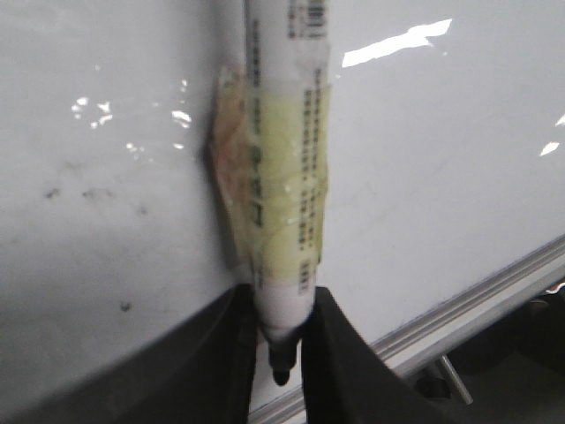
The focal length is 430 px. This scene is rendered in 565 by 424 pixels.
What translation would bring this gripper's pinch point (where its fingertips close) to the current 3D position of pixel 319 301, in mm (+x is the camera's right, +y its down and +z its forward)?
(9, -8, -14)

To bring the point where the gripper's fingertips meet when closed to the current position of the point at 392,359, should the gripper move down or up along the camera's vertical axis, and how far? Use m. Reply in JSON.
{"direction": "down", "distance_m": 0.027}

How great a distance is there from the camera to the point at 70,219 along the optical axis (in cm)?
9.9

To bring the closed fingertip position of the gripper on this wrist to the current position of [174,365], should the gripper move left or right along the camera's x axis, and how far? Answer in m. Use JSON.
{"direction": "left", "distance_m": 0.030}

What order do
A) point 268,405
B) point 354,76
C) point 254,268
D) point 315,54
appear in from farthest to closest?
1. point 268,405
2. point 354,76
3. point 254,268
4. point 315,54

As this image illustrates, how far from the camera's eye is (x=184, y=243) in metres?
0.113

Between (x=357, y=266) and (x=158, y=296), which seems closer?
(x=158, y=296)

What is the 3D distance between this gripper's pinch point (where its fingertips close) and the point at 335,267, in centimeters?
3.1

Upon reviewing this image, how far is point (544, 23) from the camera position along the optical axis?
0.152 meters

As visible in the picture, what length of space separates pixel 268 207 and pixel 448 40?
0.277 ft

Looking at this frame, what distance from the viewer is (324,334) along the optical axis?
88 millimetres

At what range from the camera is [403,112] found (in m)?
0.134

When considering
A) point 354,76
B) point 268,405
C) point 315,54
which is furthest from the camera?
point 268,405

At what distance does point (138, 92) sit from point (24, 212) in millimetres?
35

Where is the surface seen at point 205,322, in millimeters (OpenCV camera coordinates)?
(-22, 36, 123)

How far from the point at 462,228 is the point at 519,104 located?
4.9cm

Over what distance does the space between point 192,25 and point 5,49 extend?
3.7 centimetres

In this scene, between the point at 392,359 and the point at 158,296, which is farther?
the point at 392,359

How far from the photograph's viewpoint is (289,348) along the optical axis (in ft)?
0.350

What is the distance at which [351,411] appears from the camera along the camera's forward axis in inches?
2.50

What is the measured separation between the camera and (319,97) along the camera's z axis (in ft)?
0.281

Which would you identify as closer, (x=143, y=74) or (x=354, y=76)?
(x=143, y=74)

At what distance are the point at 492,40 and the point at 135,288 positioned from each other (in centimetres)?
13.3

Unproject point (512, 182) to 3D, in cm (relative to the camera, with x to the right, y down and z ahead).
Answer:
(8.8, -0.5, 16.9)

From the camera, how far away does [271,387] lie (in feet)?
0.462

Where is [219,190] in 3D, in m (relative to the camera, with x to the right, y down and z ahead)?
(-0.016, -0.001, 0.113)

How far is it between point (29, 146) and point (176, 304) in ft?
0.174
